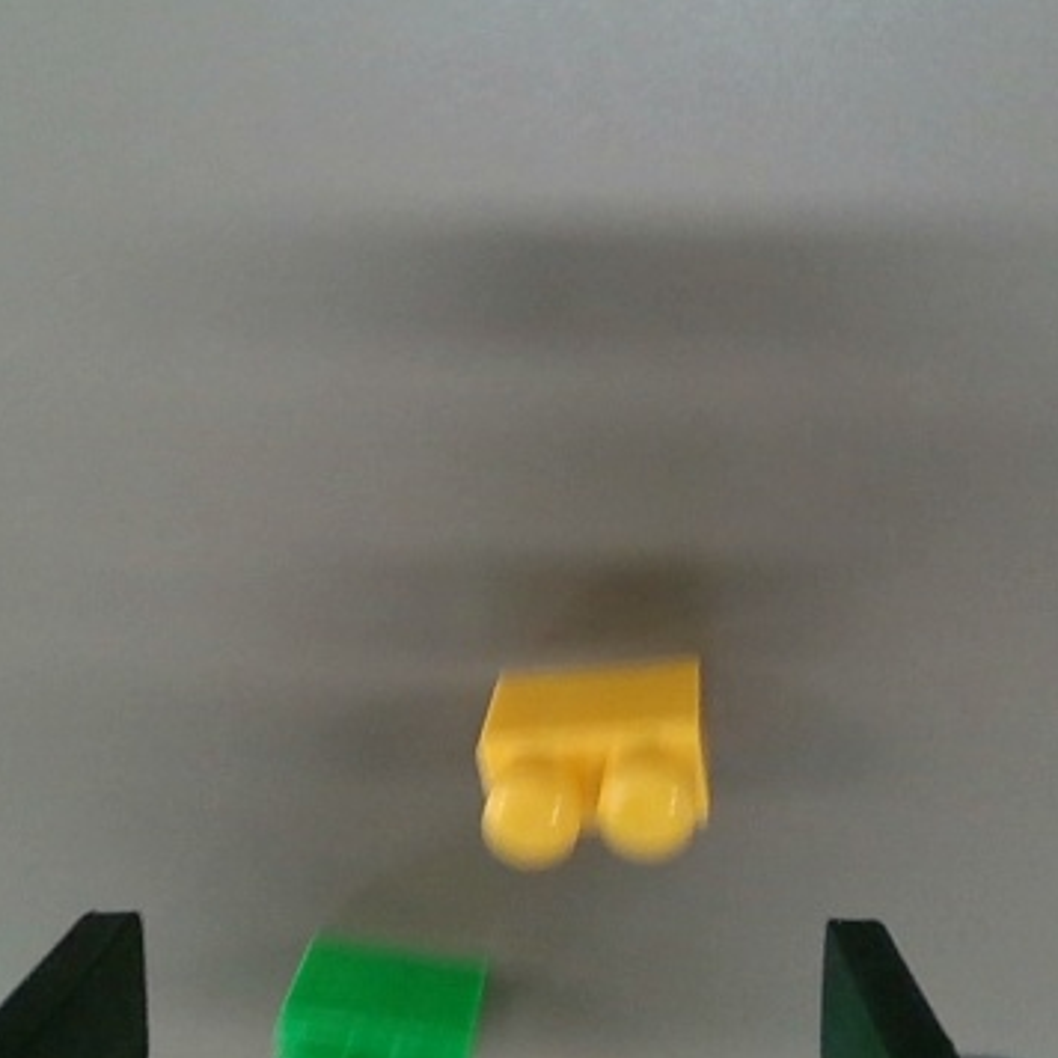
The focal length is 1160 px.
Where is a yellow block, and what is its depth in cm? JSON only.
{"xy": [589, 750], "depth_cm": 31.6}
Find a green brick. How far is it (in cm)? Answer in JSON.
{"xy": [378, 1023], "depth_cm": 36.5}
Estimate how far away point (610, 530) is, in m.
0.332
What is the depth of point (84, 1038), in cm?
13.1
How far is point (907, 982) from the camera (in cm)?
12.9
